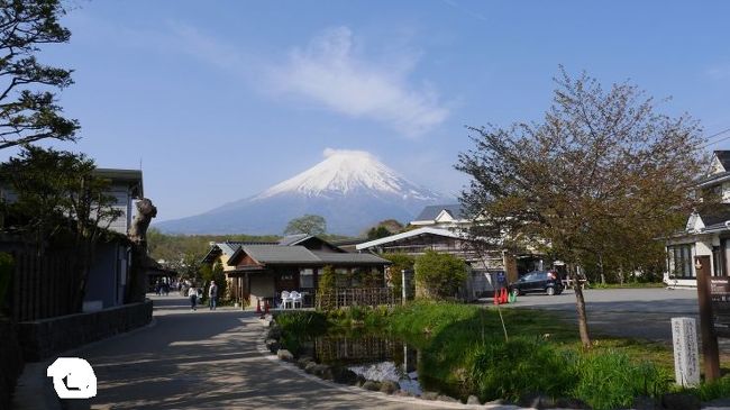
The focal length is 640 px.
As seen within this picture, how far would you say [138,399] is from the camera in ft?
28.9

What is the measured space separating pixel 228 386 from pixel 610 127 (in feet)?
28.8

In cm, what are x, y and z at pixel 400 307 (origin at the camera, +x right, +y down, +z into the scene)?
(147, 424, 2639)

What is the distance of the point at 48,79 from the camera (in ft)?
38.7

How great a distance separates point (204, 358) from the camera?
13.1m

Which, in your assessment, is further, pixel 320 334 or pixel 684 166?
pixel 320 334

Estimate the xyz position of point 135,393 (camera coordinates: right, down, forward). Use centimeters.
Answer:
(-333, 274, 922)

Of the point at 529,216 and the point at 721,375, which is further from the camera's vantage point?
the point at 529,216

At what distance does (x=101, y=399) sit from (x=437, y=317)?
44.7 feet

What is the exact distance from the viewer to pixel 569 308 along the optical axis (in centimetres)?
2542

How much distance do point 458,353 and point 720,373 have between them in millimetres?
4842

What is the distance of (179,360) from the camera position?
12859 mm

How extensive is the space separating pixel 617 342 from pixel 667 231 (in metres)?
2.77

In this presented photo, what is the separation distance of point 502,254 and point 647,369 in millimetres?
5847

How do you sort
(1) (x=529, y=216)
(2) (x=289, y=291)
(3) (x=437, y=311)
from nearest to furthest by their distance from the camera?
(1) (x=529, y=216), (3) (x=437, y=311), (2) (x=289, y=291)

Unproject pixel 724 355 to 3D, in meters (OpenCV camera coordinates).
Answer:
(6.50, 2.72, 11.48)

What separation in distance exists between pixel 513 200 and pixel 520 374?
382 centimetres

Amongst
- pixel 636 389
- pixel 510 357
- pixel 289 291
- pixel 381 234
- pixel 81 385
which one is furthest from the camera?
pixel 381 234

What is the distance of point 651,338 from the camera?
14.2 m

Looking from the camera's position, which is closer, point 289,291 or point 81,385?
point 81,385

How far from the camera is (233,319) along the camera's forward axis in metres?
25.4

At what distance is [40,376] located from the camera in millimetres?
10055

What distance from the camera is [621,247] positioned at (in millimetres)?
12156
